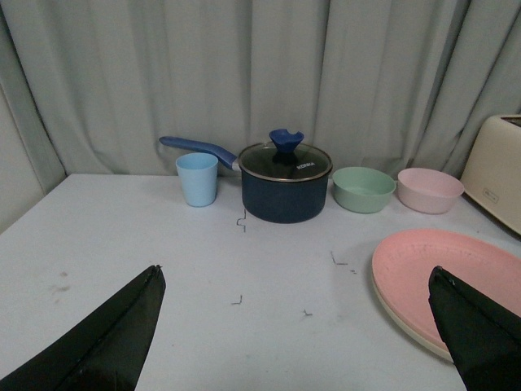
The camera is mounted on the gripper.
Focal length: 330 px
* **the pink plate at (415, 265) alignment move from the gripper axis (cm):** 21.6 to the right, 24.5 down
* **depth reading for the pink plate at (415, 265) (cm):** 46.7
